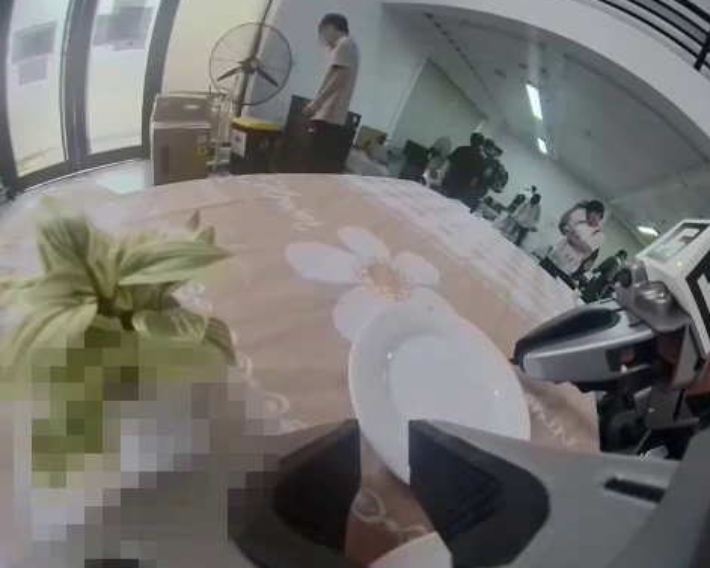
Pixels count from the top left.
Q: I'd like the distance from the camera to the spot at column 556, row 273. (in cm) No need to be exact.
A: ~200 centimeters
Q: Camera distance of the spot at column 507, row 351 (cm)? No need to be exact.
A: ~20 centimeters
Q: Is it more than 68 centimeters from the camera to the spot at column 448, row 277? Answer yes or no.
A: no
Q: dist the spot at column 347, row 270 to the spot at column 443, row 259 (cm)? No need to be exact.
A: ~17 centimeters
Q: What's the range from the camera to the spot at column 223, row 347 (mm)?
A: ~124 millimeters
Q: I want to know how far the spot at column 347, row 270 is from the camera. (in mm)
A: ~217 millimeters
